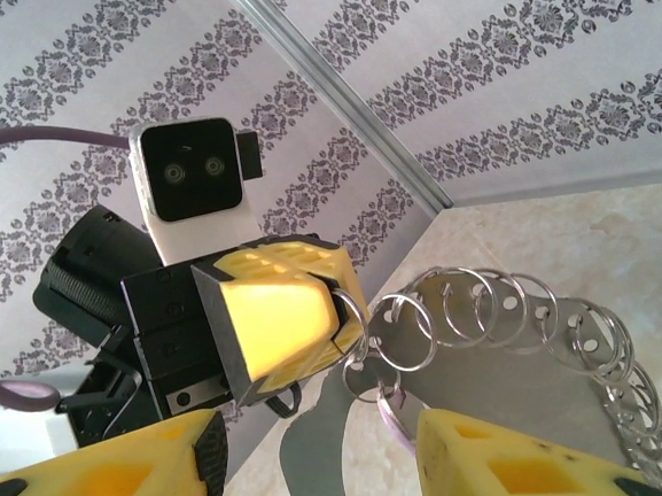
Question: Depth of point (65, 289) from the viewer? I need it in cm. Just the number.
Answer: 23.6

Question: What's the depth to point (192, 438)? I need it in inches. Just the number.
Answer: 3.0

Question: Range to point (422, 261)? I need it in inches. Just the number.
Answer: 30.1

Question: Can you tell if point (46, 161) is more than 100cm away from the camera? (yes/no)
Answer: no

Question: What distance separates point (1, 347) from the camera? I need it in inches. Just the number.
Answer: 25.2

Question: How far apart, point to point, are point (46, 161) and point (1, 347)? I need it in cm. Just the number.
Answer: 28.3

